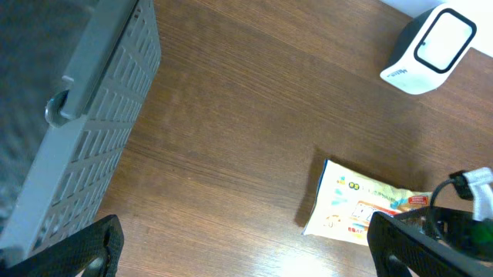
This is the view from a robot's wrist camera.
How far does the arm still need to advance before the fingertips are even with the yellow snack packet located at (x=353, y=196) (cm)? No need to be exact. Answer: 28 centimeters
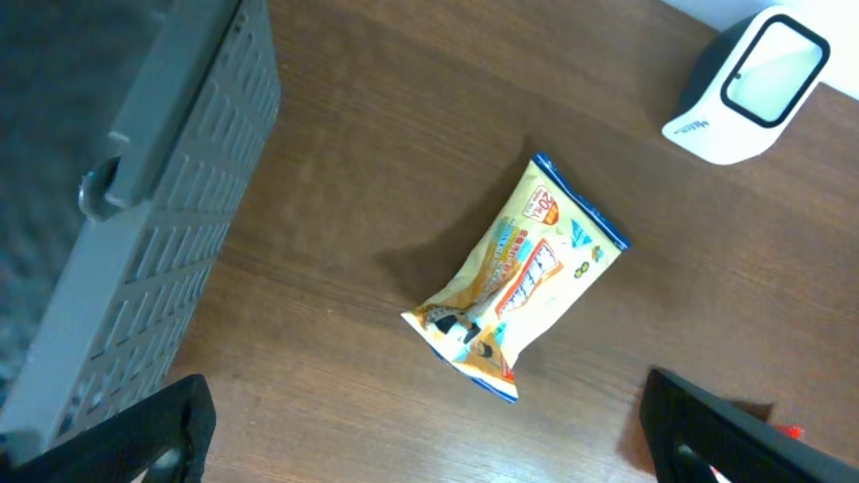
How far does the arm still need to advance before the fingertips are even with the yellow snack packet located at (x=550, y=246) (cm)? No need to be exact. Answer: 30 centimeters
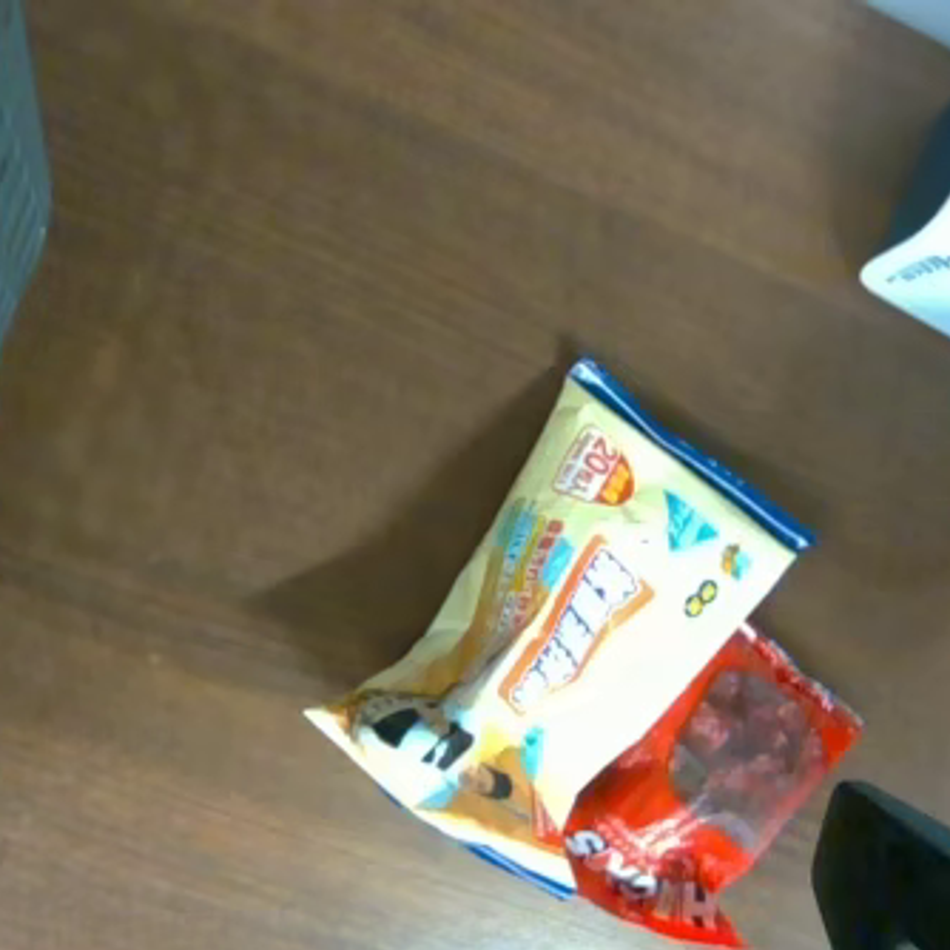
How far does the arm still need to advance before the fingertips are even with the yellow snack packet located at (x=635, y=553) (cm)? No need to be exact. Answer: 30 centimeters
